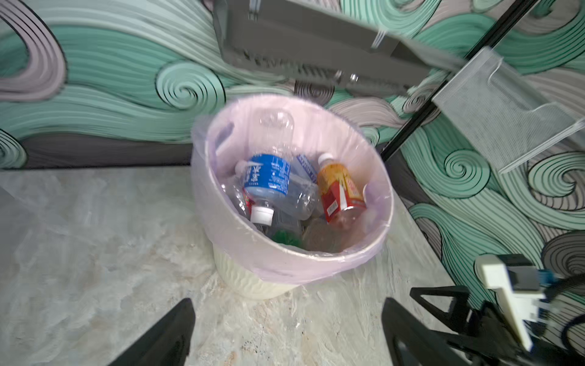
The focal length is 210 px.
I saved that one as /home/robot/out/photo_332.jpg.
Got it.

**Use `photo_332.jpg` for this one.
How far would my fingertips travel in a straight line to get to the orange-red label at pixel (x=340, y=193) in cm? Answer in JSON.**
{"answer_cm": 24.7}

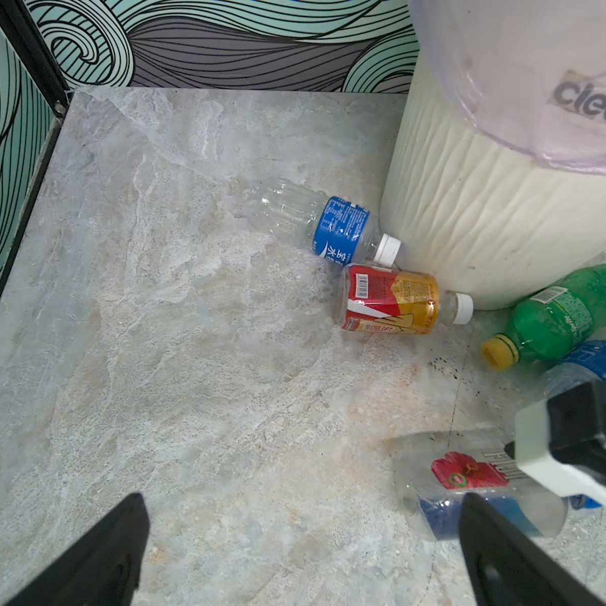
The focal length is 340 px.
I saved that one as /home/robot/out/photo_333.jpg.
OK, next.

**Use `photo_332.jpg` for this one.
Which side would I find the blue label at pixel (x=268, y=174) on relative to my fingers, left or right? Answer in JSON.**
{"answer": "left"}

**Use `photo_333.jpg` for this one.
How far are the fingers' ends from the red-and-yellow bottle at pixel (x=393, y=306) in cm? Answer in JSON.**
{"answer_cm": 25.3}

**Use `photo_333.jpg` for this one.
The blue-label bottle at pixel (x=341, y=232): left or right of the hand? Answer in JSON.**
{"answer": "right"}

